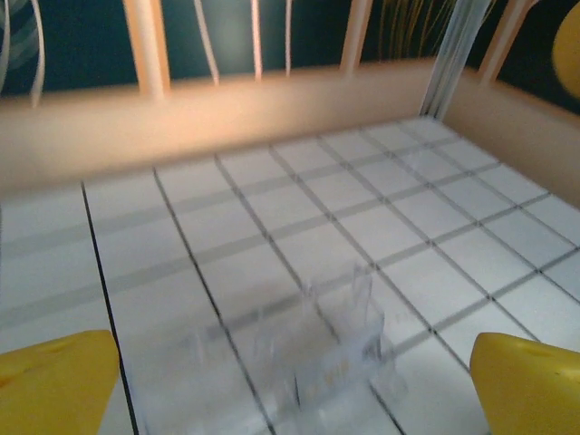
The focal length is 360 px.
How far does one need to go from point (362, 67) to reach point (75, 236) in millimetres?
559

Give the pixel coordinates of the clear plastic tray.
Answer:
(362, 309)

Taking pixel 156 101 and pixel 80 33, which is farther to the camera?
pixel 156 101

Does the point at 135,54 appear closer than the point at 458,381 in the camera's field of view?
No

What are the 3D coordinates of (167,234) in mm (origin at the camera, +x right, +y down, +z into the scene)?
(-154, 19, 454)

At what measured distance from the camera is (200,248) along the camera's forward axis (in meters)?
0.442

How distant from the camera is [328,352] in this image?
276 mm

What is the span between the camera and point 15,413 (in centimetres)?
6.1

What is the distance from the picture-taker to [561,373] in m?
0.069

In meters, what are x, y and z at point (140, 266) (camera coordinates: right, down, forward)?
(-0.170, 0.055, 0.412)

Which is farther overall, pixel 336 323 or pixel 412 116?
pixel 412 116

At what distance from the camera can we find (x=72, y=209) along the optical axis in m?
0.471

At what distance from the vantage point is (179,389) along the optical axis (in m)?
0.316

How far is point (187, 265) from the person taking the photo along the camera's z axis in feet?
1.381

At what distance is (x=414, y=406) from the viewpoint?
0.324 meters

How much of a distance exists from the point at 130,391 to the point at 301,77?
1.737ft

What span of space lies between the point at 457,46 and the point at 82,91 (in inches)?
27.30

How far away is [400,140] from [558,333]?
1.386 ft
